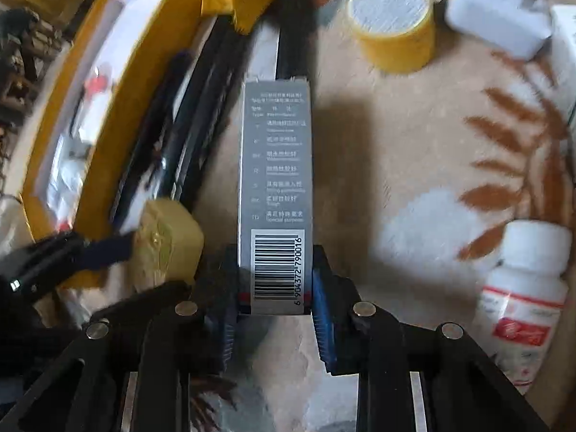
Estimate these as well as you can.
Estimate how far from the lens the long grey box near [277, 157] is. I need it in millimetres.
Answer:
The long grey box near [277, 157] sits about 110 mm away.
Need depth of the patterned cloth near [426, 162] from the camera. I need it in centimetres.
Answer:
11.6 cm.
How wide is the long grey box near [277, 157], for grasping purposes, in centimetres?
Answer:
Probably around 2.7 cm.
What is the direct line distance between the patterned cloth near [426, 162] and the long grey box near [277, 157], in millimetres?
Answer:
Roughly 65 mm.
